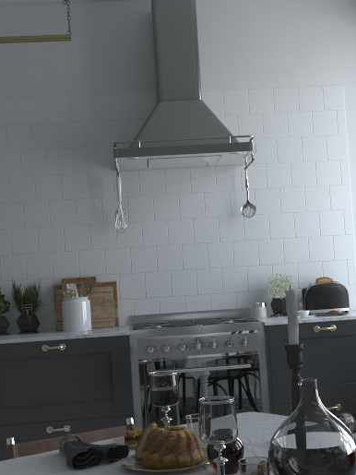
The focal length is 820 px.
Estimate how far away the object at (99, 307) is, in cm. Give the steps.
Edges: (54, 304), (118, 304)
Physical size ~ 41.2 cm
Size in the image = 118 - 54 = 64 px
Distance = focal length * physical size / size in the image = 820 * 41.2 / 64 = 527.9 cm
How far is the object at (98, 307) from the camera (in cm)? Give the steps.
Edges: (54, 306), (118, 306)
Physical size ~ 40.4 cm
Size in the image = 118 - 54 = 64 px
Distance = focal length * physical size / size in the image = 820 * 40.4 / 64 = 517.6 cm
